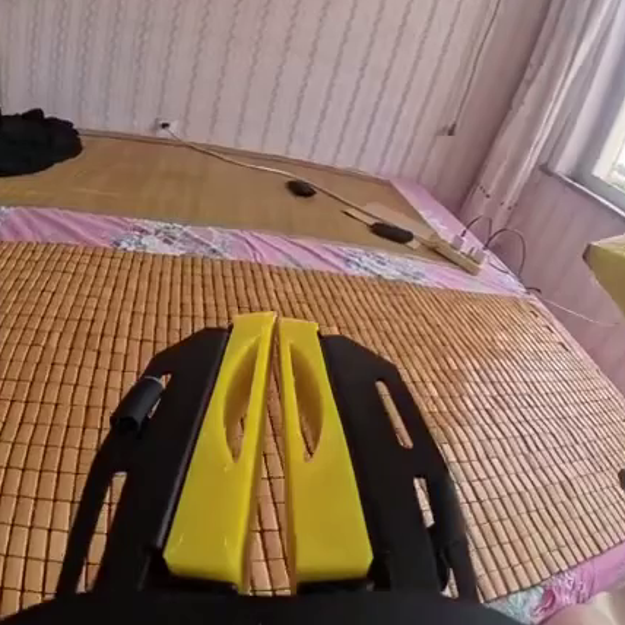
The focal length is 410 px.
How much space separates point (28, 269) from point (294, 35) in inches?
58.44

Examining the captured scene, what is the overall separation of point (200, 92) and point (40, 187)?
898 mm

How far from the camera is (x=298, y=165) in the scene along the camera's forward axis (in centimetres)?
185.4

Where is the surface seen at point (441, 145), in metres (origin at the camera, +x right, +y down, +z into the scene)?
(0.699, -0.882, 2.040)

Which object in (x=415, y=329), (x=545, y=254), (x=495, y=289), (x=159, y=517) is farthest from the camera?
(x=545, y=254)

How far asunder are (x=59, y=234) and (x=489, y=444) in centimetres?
105.3

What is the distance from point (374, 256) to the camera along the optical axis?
49.20 inches

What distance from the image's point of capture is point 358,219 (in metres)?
1.466

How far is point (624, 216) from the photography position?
1.472 meters

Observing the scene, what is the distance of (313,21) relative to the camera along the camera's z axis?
1530 mm

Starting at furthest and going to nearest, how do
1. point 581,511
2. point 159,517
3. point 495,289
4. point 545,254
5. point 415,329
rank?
point 545,254
point 495,289
point 415,329
point 581,511
point 159,517

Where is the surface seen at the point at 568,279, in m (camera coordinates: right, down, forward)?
(1.203, -0.151, 1.728)

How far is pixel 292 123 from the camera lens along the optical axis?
1.820 metres

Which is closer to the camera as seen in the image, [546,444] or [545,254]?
[546,444]

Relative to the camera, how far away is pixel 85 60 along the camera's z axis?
140.9cm

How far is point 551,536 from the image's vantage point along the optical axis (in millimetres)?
557

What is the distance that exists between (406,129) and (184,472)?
7.118 feet

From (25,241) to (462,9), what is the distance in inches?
80.80

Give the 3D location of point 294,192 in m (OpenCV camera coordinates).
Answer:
(-0.065, -0.456, 1.521)

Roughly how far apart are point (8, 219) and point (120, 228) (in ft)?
1.019

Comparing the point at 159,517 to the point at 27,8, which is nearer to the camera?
the point at 159,517

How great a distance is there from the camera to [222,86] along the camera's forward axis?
5.378ft

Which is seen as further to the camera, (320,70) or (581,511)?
(320,70)
